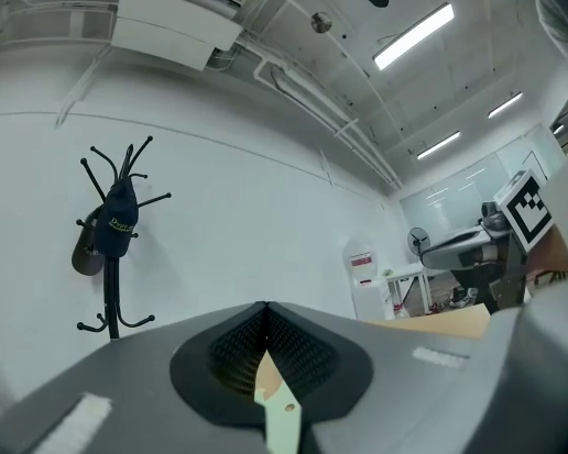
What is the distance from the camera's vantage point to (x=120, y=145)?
23.17 inches

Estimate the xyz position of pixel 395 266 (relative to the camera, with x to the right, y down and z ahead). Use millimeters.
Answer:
(2149, 756, 2887)

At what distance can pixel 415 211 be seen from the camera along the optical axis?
4050mm

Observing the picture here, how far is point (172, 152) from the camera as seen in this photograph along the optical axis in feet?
2.634

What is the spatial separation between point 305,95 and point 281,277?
1.756 meters

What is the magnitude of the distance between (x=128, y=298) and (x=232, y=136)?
4.190 feet

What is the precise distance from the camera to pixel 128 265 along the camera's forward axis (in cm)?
50.6

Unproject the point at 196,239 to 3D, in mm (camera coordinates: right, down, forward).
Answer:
(-436, 63, 757)

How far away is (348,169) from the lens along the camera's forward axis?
2786 millimetres

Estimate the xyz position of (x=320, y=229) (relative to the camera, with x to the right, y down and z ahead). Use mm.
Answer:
(338, 20, 1514)

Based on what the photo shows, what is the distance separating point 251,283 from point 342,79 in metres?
3.172

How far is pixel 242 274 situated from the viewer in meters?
0.863

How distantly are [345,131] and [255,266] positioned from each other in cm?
209.1

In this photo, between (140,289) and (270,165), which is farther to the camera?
(270,165)

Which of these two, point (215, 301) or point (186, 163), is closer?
point (215, 301)

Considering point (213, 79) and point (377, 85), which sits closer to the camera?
point (213, 79)

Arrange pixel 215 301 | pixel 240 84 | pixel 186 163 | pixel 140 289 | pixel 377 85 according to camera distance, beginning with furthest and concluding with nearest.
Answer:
pixel 377 85
pixel 240 84
pixel 186 163
pixel 215 301
pixel 140 289

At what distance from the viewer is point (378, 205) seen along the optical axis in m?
3.351

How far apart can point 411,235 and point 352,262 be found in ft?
11.536

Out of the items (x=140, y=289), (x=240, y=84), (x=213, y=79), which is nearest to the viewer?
(x=140, y=289)

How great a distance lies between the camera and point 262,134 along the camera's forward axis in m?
1.474

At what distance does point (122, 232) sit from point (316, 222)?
1385 millimetres

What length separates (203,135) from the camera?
99.5cm
